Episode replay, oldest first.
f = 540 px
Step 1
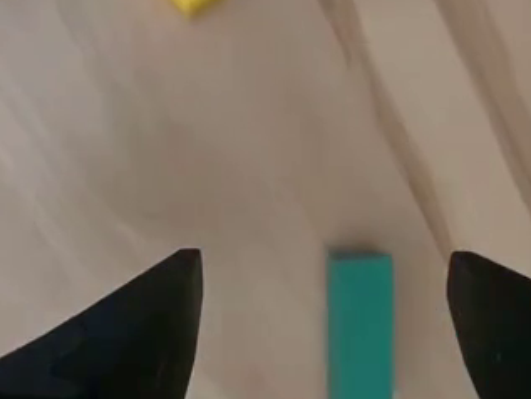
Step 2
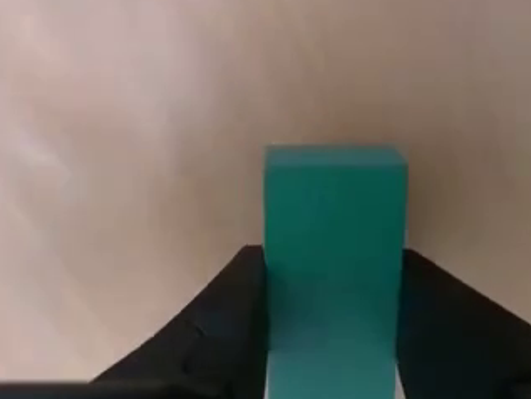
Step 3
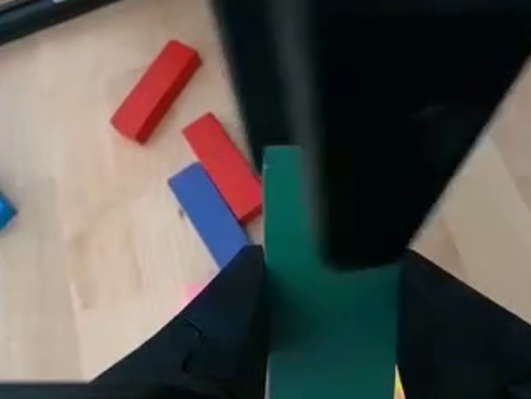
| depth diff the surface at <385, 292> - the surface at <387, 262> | 2 centimeters |
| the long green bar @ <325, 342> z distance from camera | 10 centimeters |
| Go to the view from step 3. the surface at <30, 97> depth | 41 centimeters |
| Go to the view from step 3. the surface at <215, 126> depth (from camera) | 36 centimeters |
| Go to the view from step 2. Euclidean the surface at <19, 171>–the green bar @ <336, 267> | 7 centimeters |
